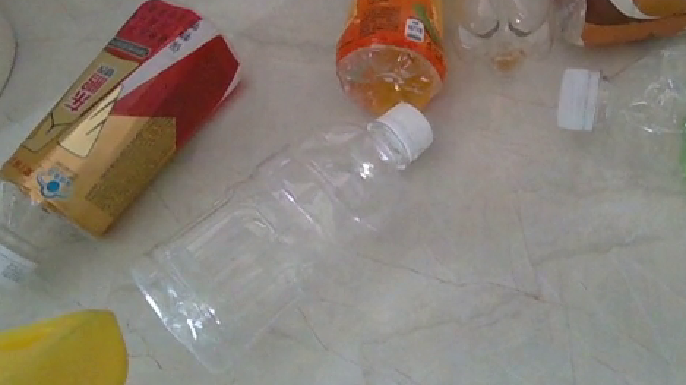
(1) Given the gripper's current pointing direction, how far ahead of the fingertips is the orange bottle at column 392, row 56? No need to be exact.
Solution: 23cm
